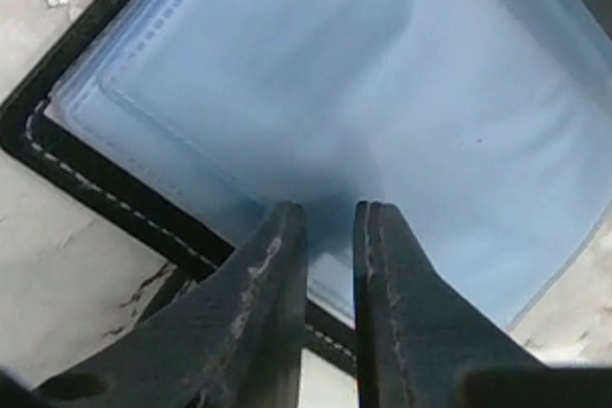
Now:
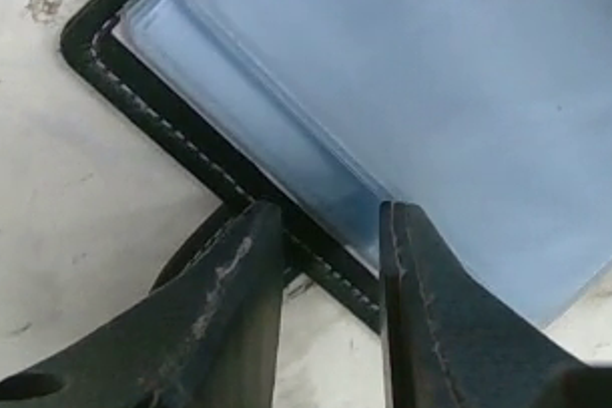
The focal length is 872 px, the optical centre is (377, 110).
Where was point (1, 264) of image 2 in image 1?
out of view
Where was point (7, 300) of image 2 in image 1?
out of view
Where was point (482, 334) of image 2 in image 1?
on the gripper
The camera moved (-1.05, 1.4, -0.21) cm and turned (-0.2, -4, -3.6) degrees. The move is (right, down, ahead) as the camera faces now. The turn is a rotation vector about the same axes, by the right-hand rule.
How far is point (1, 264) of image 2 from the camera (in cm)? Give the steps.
In image 1: out of view, so can't triangulate
Depth by eye ≈ 14.5 cm
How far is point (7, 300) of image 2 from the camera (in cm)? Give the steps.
In image 1: out of view, so can't triangulate
Depth by eye ≈ 14.8 cm
